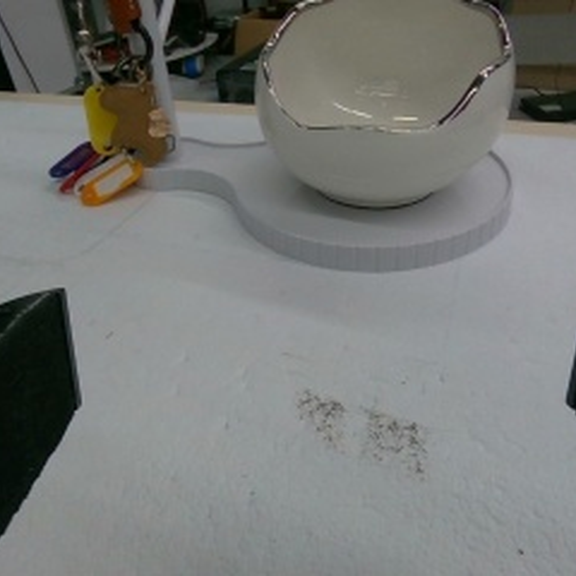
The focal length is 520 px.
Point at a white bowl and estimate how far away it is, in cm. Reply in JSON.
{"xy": [385, 78], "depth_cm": 32.0}
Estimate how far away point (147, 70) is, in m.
0.333
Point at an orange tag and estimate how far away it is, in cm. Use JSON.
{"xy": [116, 174], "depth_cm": 35.4}
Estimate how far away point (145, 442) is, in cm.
19.7
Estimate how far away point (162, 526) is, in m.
0.171
